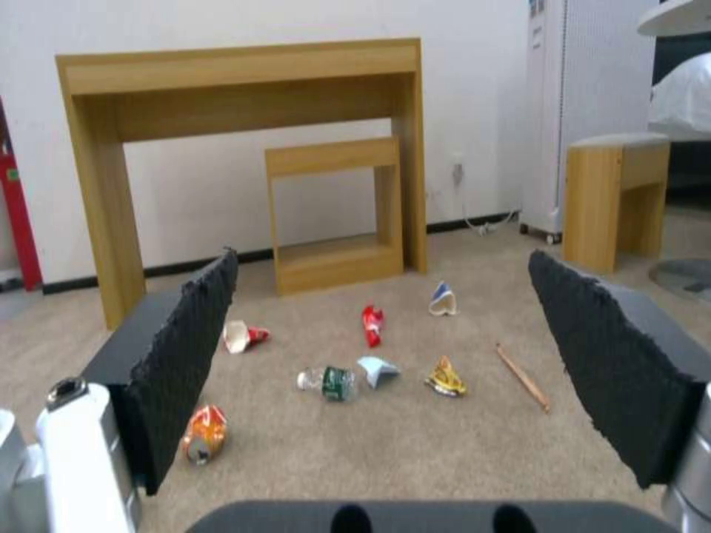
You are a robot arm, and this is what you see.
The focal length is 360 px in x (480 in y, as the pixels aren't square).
Operator: How far back from the lens is the spot at (259,99) in centimetres?
Robot: 173 cm.
Operator: How far back from the lens is the spot at (75,291) in centimetres?
Robot: 193 cm.
Operator: How far back from the lens is the spot at (311,72) in centimetres?
Robot: 145 cm.
Operator: How far back from the lens is the spot at (157,224) in centimetres?
Robot: 200 cm.
Operator: How far back from the lens is the spot at (176,44) in centimetres?
Robot: 189 cm.
Operator: How far back from the lens is the spot at (555,232) in centimetres?
Robot: 189 cm.
Operator: Is the spot at (129,204) less than 100 cm away from where the picture was taken?
Robot: No.
Operator: Checking: how far is the spot at (311,72) from the spot at (75,291) in centimetres?
Robot: 161 cm.
